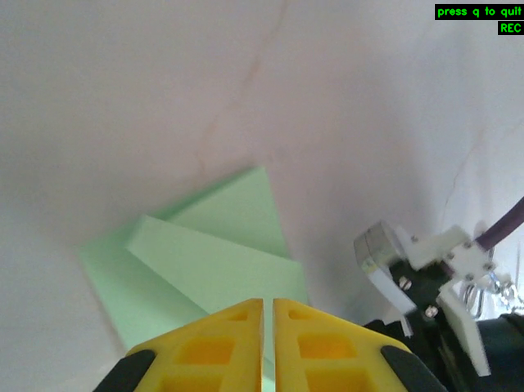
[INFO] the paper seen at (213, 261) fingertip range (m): 0.08
